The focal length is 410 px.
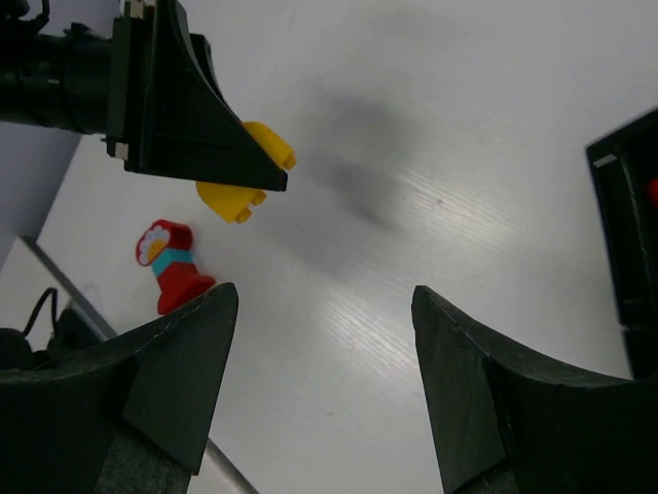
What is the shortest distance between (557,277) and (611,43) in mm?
177

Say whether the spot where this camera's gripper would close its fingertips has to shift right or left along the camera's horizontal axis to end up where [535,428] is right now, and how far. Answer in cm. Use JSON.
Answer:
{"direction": "right", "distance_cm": 3.3}

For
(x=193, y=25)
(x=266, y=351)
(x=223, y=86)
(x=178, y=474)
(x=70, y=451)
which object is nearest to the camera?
(x=70, y=451)

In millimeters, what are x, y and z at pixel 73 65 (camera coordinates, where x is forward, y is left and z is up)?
(227, 150, 102)

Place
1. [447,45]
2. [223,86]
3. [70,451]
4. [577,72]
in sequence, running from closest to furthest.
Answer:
[70,451] < [577,72] < [447,45] < [223,86]

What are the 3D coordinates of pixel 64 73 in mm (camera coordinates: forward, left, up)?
(227, 156, 98)

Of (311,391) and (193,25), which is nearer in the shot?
(311,391)

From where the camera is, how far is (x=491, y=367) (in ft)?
0.25

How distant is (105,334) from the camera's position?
50.7 centimetres

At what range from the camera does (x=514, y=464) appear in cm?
6.6

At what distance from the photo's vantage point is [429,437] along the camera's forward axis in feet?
1.04

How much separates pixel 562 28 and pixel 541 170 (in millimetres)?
114

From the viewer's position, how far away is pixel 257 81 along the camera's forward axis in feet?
1.49

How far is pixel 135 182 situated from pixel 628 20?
21.49 inches

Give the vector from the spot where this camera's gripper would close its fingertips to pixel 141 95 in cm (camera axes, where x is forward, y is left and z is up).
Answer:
(7.9, 10.7, 10.4)

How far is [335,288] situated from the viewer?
0.37m

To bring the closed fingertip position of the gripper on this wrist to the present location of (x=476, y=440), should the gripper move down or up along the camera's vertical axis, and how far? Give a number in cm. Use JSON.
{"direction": "down", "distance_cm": 2.0}

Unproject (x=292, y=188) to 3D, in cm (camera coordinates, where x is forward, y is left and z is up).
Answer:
(41.1, 4.5, 5.7)

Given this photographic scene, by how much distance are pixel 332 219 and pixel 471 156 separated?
13.5 centimetres

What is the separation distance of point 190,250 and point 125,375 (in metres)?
0.42

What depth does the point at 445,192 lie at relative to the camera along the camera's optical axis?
13.26 inches

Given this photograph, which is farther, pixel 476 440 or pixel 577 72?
pixel 577 72

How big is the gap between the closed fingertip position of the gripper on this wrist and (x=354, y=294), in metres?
0.22

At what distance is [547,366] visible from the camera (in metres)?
0.07

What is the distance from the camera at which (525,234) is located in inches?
11.95

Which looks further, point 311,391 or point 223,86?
point 223,86

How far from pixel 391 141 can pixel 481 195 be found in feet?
0.32
